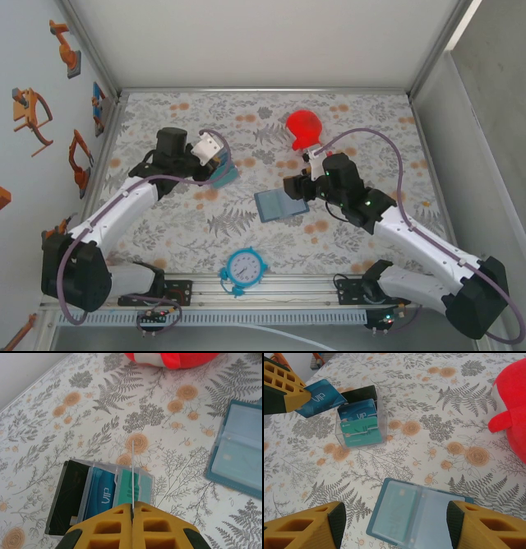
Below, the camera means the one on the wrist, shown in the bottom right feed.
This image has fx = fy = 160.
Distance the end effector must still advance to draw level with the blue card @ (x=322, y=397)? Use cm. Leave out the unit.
18.8

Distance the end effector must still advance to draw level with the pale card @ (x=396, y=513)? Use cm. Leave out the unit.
13.0

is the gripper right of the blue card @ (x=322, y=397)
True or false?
True

